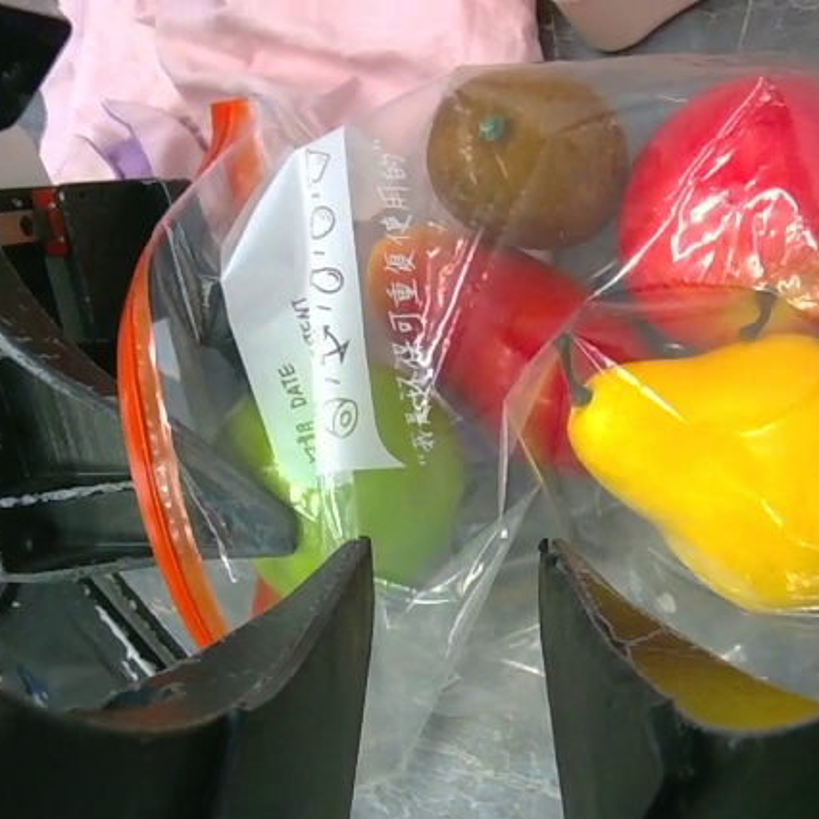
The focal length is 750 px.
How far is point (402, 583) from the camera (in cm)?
21.2
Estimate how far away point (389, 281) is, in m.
0.196
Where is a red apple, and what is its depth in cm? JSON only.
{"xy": [768, 183], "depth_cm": 18.2}
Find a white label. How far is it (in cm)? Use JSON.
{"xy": [291, 279], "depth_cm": 19.8}
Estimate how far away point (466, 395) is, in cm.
20.5
